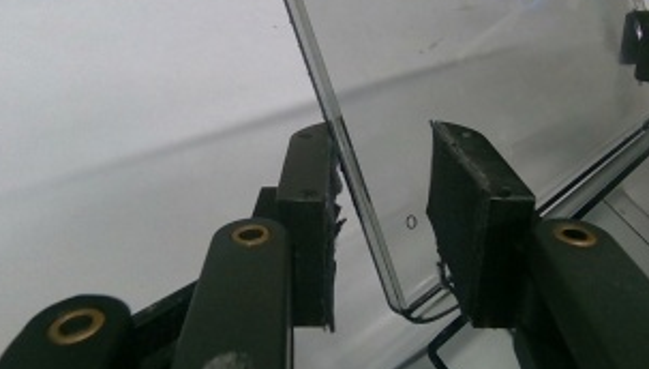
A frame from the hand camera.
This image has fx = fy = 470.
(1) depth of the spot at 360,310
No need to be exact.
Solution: Somewhere near 15cm.
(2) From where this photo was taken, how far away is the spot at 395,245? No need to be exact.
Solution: The spot at 395,245 sits about 10cm away.
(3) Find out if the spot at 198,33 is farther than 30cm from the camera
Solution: no
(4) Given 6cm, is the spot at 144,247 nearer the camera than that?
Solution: no
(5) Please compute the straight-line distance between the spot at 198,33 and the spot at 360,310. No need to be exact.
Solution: They're about 13cm apart.
